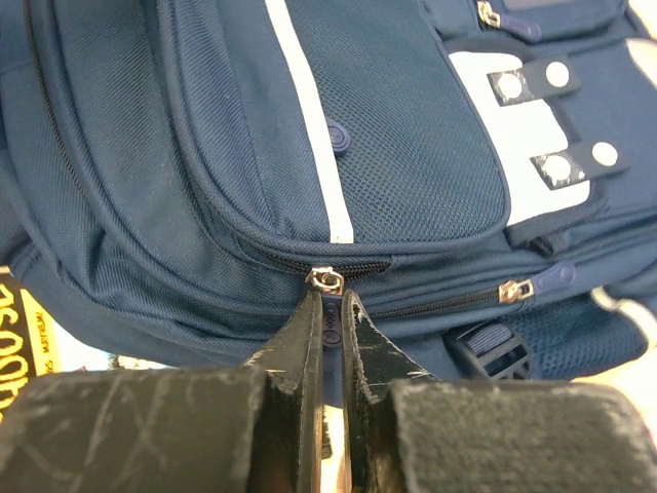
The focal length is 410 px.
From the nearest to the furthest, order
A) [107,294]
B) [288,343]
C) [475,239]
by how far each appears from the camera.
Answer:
1. [288,343]
2. [107,294]
3. [475,239]

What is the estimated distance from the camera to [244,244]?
0.149 metres

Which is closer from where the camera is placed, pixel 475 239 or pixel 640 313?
pixel 475 239

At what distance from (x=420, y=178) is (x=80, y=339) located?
17.7cm

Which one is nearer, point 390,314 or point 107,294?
point 107,294

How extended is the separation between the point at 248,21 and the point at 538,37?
203mm

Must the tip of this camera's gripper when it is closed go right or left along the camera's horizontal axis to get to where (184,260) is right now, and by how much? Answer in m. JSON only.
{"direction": "left", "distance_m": 0.055}

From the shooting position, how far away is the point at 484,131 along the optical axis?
20.9 centimetres

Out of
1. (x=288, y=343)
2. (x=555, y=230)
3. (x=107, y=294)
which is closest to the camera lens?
(x=288, y=343)

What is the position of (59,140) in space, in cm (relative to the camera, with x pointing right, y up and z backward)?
(-10.6, 4.3, -15.2)

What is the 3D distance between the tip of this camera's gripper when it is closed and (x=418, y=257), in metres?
0.042

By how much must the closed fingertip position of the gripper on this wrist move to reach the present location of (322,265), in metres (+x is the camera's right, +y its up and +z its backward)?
(-0.004, 0.013, 0.002)

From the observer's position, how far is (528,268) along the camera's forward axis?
8.39 inches

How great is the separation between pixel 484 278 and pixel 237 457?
189 millimetres

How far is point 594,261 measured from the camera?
8.86 inches

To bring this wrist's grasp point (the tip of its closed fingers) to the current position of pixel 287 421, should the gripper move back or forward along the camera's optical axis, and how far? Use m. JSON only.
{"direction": "back", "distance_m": 0.102}

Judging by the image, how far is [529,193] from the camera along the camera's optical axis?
223 mm

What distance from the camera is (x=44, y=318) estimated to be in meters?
0.215

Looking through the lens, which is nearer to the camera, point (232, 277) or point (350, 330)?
point (350, 330)

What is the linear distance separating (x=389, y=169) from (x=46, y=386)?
156 mm

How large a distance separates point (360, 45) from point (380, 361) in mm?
174

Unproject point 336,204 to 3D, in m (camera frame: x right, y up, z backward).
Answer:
(0.000, 0.018, -0.155)

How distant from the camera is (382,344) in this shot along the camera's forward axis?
93 mm

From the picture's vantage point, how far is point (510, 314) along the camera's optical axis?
0.707 feet

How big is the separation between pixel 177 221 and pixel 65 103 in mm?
62

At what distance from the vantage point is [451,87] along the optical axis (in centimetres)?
21.6

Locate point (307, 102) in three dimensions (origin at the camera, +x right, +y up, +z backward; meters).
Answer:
(-0.012, 0.061, -0.162)
